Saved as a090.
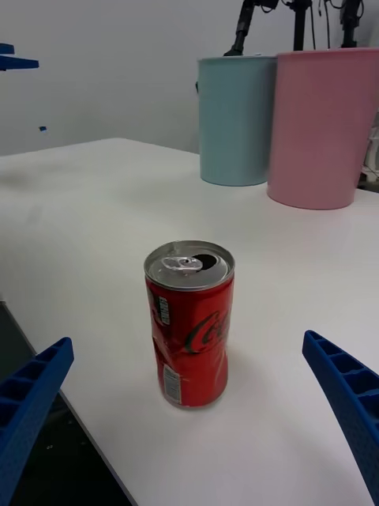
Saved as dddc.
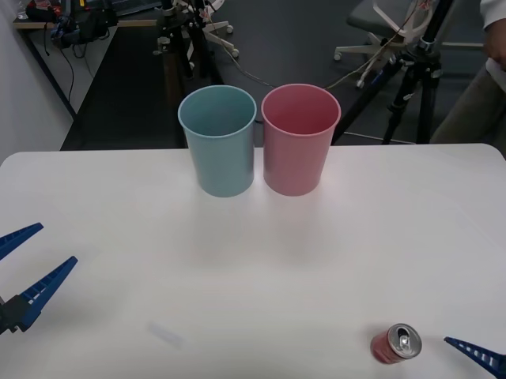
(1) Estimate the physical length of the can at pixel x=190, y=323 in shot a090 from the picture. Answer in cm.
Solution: 11.2cm
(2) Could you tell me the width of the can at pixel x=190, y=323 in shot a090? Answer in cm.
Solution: 4.7cm
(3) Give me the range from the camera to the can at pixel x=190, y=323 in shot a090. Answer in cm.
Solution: 16.9cm
